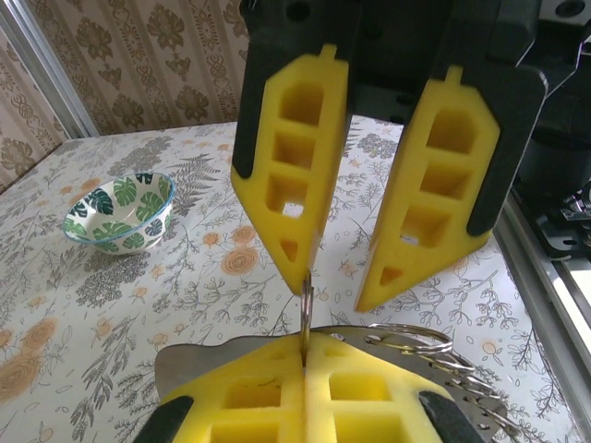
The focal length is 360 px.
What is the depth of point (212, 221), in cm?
43.5
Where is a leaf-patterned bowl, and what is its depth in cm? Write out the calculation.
Location: (122, 217)
Edges: (67, 213), (171, 213)
Apparent size = 171 - 67 = 104 px
Actual size ≈ 11.8 cm
Distance = focal length · actual size / apparent size = 360 · 11.8 / 104 = 40.8 cm
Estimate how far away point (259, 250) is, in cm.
38.4
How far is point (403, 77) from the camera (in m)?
0.114
